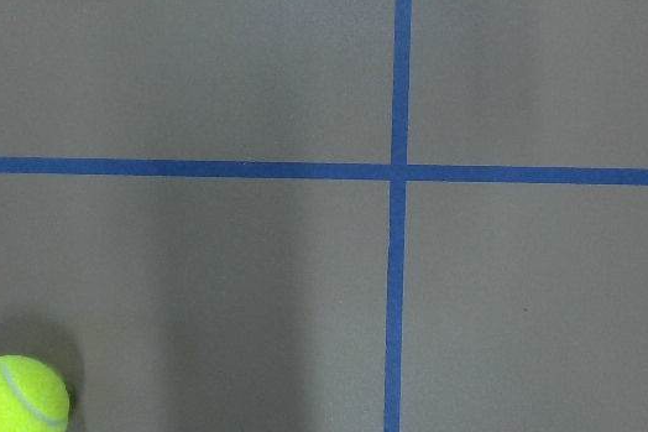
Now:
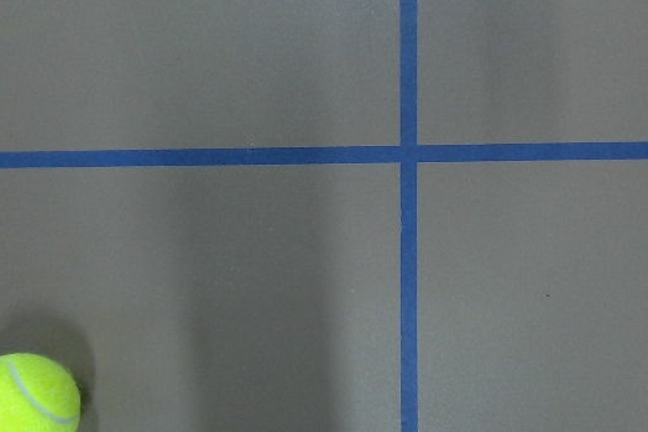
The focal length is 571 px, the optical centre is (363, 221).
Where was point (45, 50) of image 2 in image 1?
[48, 59]
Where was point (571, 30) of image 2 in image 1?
[553, 62]
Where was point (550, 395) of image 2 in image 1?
[526, 405]
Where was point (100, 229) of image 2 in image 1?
[96, 235]
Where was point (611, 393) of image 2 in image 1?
[583, 404]
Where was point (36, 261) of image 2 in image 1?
[29, 265]
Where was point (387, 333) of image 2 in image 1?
[373, 343]
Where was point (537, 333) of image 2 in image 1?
[515, 346]
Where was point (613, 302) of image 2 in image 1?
[586, 318]
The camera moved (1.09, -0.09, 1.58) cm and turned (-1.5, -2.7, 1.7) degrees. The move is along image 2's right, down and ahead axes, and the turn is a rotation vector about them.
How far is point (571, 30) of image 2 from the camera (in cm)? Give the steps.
In image 1: (553, 62)
Lens distortion: small
Without the rotation = (553, 62) rotated by (1.5, 2.7, -1.7) degrees = (580, 37)
Shift in x = 580 - 571 = 9 px, too small to triangulate
Estimated depth ~ 32.9 cm
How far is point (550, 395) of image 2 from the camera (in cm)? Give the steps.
In image 1: (526, 405)
Lens distortion: small
Without the rotation = (526, 405) rotated by (1.5, 2.7, -1.7) degrees = (559, 386)
Shift in x = 559 - 550 = 9 px, too small to triangulate
Estimated depth ~ 34.1 cm
